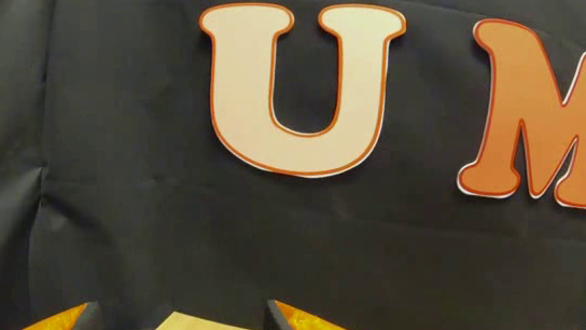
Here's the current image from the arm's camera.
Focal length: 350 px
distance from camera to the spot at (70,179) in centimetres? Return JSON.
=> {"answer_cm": 55.5}
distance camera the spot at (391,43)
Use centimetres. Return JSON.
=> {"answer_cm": 51.6}
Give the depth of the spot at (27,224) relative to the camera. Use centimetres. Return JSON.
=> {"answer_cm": 50.8}
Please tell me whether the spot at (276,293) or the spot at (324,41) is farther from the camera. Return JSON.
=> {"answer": "spot at (276,293)"}
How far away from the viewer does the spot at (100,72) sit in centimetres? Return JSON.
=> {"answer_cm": 55.4}
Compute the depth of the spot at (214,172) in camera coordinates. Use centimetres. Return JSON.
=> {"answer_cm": 61.4}
